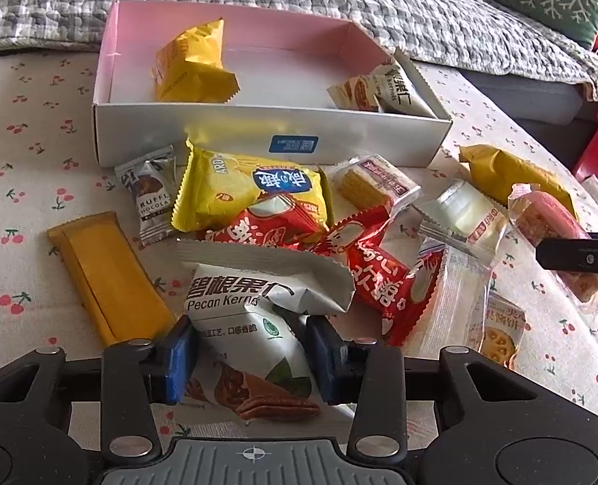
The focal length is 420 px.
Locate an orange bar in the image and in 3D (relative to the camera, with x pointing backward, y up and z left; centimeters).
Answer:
[111, 278], at (-18.6, -1.8, 8.9)

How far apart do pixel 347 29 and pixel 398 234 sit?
0.895ft

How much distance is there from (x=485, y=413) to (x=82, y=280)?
181mm

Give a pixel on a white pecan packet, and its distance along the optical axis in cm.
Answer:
[401,89], 29.5 cm

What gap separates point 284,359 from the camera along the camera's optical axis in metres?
0.113

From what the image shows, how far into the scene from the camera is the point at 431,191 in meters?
0.303

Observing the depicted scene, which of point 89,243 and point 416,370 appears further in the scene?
point 89,243

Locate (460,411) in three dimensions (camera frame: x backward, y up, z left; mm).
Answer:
(-73, -33, -32)

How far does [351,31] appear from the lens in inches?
16.16

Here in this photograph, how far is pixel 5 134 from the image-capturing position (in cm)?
24.4

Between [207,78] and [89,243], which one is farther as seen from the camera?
[207,78]

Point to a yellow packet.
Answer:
(193,61)

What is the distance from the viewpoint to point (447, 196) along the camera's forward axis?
27.1cm

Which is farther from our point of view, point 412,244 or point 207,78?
point 412,244

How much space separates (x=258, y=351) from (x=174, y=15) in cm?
35.6

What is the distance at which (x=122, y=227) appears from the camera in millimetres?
219

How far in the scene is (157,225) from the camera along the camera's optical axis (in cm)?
21.7

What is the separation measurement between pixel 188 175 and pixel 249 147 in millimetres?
55

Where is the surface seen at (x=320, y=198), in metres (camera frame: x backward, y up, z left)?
(-0.235, 0.024, -0.012)

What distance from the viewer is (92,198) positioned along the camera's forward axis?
22.9cm
